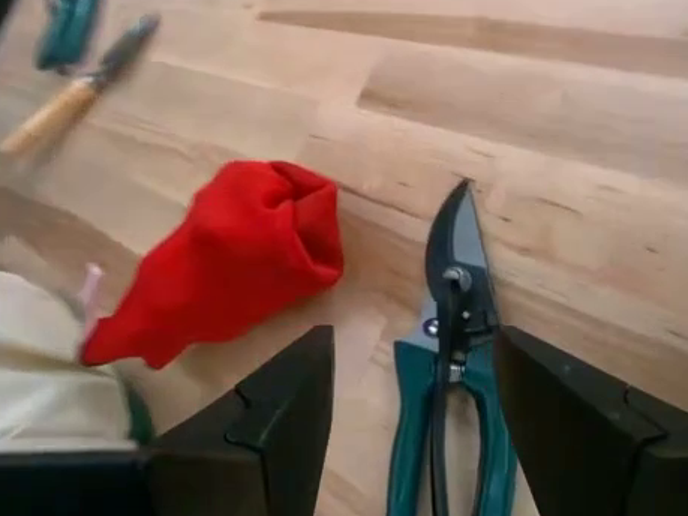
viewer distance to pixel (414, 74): 255 mm
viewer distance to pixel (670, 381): 163 mm
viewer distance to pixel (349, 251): 248 mm
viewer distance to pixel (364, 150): 259 mm
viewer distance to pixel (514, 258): 203 mm
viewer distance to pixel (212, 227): 209 mm
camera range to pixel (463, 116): 233 mm
